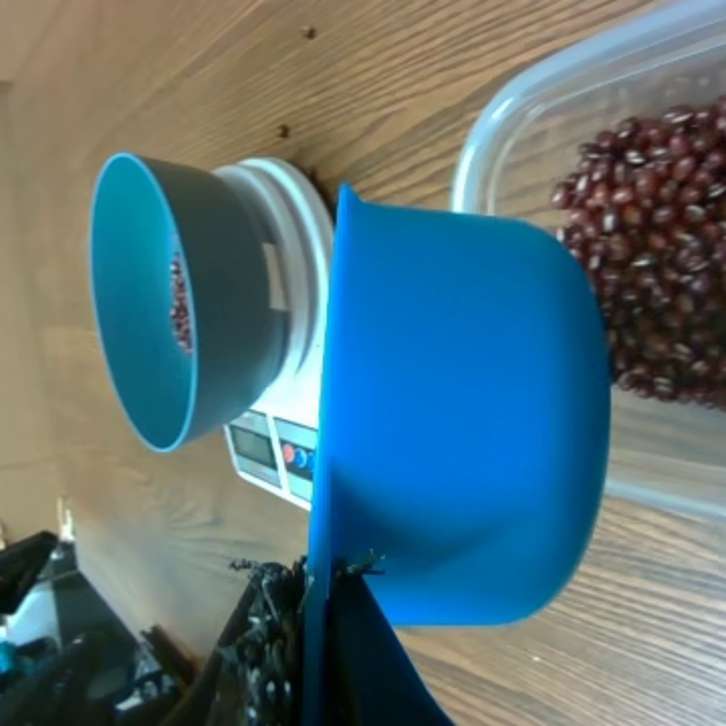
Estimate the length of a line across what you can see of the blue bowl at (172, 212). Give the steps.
Actual span ~ 13.8 cm
Opposite edges: (156, 159), (209, 430)
Span in the image = sqrt((209 - 156)**2 + (430 - 159)**2) = 276 px
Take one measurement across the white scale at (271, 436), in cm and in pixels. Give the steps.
Actual span ~ 21.7 cm
Opposite edges: (271, 159), (286, 498)
Span in the image = sqrt((286 - 271)**2 + (498 - 159)**2) = 339 px
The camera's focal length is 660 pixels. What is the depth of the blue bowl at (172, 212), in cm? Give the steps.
Depth = focal length * actual span / span in the image = 660 * 13.8 / 276 = 33.0 cm
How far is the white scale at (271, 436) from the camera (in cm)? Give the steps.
Depth = focal length * actual span / span in the image = 660 * 21.7 / 339 = 42.2 cm
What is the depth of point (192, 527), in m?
0.638
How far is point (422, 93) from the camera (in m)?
0.301
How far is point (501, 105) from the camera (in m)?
0.179
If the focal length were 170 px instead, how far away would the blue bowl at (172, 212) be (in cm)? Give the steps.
Depth = focal length * actual span / span in the image = 170 * 13.8 / 276 = 8.5 cm
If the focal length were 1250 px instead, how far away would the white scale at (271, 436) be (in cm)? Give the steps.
Depth = focal length * actual span / span in the image = 1250 * 21.7 / 339 = 80.0 cm
